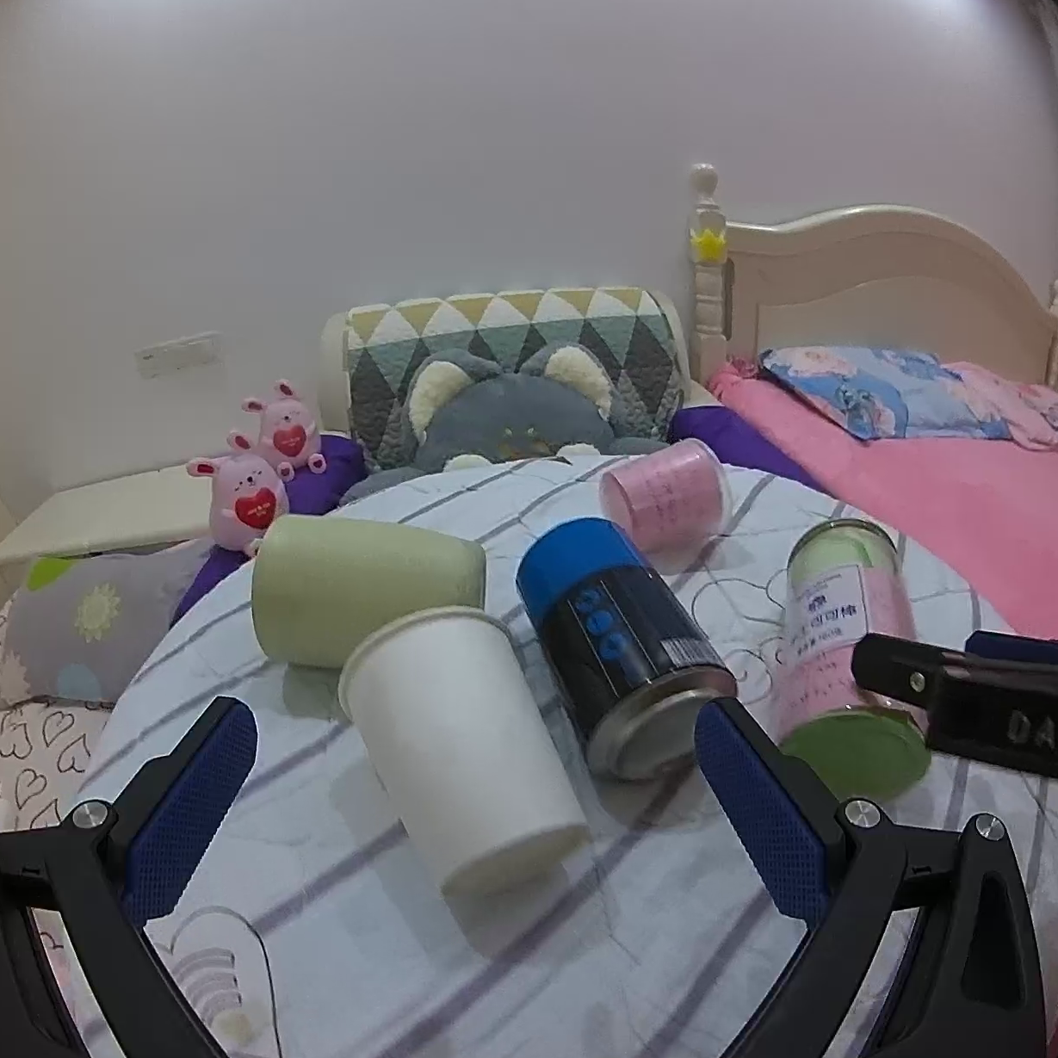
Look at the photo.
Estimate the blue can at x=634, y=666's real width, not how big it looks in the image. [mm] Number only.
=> 59
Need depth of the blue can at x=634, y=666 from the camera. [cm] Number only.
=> 17.6
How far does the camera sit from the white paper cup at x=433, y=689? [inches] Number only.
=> 6.7
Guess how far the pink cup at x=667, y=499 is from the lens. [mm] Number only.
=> 302
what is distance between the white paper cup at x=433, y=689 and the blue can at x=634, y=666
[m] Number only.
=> 0.070
